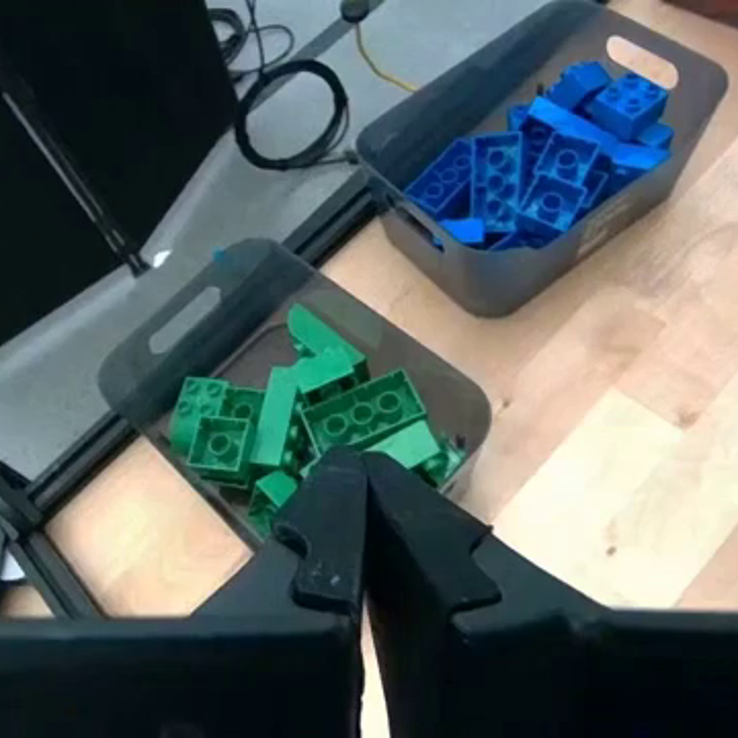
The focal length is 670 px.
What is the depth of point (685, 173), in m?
0.459
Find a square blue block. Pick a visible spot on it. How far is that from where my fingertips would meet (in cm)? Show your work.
Where the fingertips would meet: pixel (356, 492), depth: about 11.0 cm
Square blue block: pixel (587, 78), depth: about 45.3 cm
Forward = object depth - fingertip depth = 45.3 - 11.0 = 34.3 cm
Right of the fingertips: about 19.1 cm
Down from the fingertips: about -22.3 cm
Distance = sqrt(forward^2 + right^2 + down^2) = sqrt(34.3^2 + 19.1^2 + (-22.3)^2) = 45.2 cm
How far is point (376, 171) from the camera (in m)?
0.422
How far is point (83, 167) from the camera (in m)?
1.434
